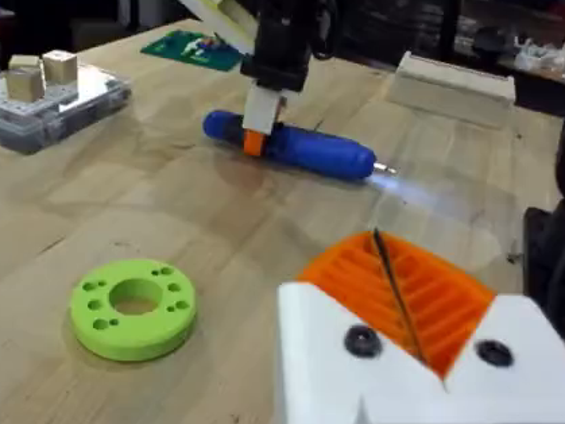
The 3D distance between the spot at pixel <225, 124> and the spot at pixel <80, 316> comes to 12.4 in.
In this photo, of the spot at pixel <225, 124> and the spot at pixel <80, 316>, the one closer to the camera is the spot at pixel <80, 316>.
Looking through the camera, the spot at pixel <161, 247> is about 16.3 in away.
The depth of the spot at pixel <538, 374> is 4.2 in.
